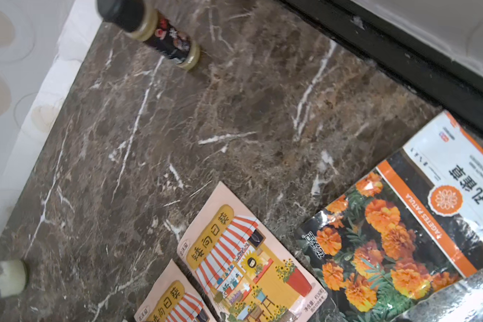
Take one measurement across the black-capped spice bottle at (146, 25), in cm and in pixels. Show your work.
Physical size ≈ 3.7 cm
Edge pixels: (135, 39), (159, 11)
Size in the image = √((159 - 135)² + (39 - 11)²) = 37 px
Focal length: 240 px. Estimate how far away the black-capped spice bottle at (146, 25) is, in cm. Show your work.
Depth = focal length · physical size / size in the image = 240 · 3.7 / 37 = 24.0 cm
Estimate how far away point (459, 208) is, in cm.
20.0
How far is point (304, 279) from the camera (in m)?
0.253
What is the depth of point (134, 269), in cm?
35.3
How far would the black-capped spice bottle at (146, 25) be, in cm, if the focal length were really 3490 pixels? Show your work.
Depth = focal length · physical size / size in the image = 3490 · 3.7 / 37 = 349.0 cm
